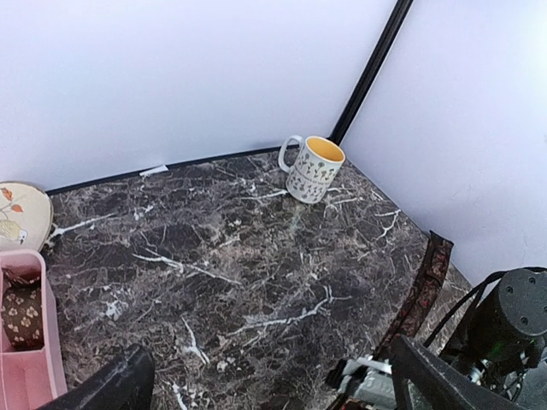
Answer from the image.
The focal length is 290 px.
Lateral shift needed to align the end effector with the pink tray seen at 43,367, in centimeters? Should be 26.0 centimeters left.
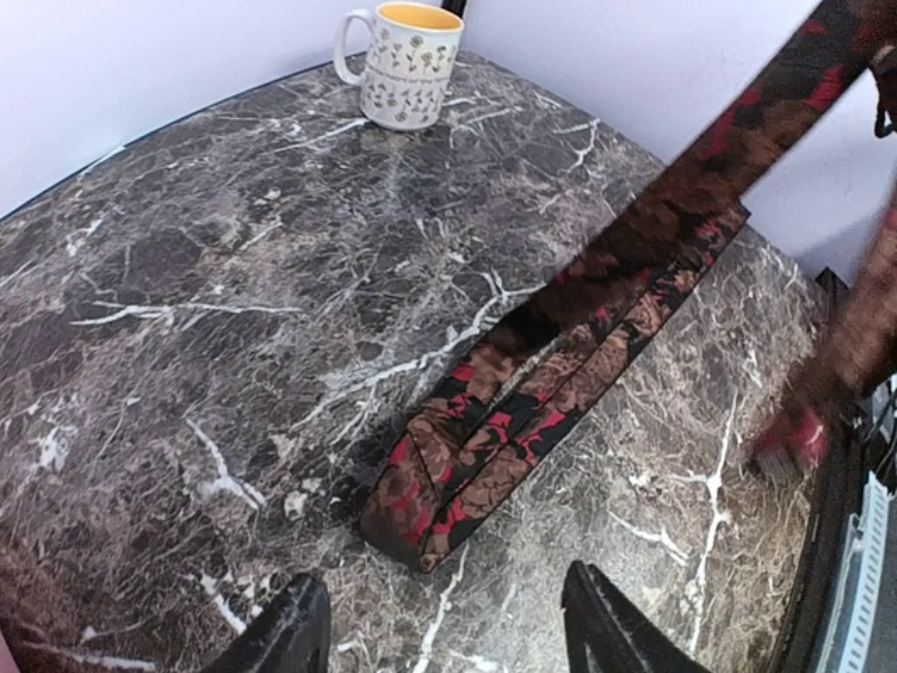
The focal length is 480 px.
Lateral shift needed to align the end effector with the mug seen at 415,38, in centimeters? Should be 2.4 centimeters left.
